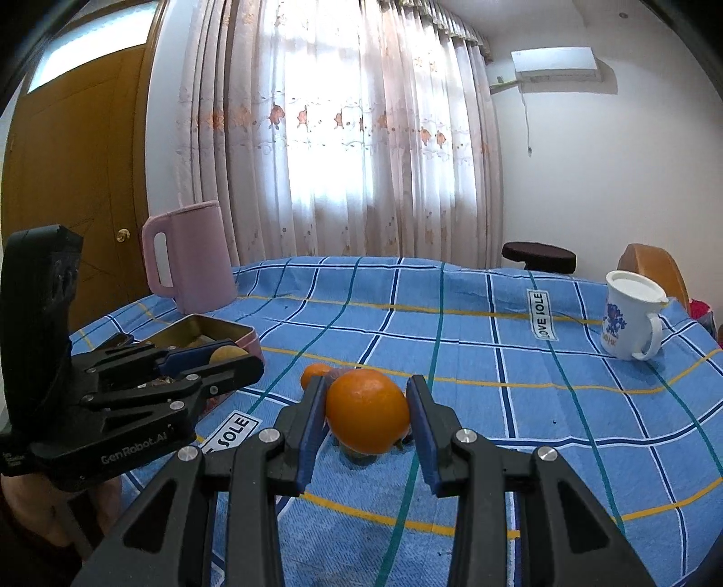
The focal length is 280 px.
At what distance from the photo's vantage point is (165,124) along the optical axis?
0.712m

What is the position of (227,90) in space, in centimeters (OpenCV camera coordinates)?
(-58.9, -94.8, 80.0)

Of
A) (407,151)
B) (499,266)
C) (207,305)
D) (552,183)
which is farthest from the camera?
(499,266)

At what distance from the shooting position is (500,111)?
1.821 metres

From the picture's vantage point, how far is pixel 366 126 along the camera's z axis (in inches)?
50.08

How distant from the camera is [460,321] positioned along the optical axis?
14.80 inches

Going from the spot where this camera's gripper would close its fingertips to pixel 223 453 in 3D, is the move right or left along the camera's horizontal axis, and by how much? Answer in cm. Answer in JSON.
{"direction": "left", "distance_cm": 4.4}

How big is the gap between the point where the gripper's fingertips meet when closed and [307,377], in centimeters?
12.6

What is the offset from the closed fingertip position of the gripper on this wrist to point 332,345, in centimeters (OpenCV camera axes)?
(-4.1, 0.7, 21.5)

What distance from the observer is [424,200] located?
1630 millimetres

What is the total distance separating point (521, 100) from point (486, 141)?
2.013 feet

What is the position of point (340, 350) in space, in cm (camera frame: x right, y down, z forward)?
(-2.9, 4.8, 32.9)

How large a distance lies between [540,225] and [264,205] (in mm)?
2170

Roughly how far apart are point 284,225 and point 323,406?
116.1 centimetres

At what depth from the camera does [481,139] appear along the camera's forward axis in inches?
70.55

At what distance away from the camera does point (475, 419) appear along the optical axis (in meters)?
0.208

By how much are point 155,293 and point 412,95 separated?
5.585 feet

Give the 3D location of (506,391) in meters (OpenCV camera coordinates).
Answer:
(0.137, 0.078, 0.235)

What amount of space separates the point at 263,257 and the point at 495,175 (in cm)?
197.6

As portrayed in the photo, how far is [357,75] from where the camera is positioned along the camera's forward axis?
3.639 ft

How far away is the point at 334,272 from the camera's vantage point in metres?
0.500

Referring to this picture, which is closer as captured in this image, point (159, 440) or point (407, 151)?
point (159, 440)

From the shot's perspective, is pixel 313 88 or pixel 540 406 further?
pixel 313 88

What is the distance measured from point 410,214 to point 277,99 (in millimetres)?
981

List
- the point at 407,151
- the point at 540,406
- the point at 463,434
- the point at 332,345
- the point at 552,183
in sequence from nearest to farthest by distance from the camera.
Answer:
the point at 463,434 < the point at 540,406 < the point at 332,345 < the point at 407,151 < the point at 552,183

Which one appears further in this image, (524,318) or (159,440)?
(524,318)

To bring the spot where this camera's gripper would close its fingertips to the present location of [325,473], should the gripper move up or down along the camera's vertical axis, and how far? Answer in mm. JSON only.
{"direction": "down", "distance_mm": 80}
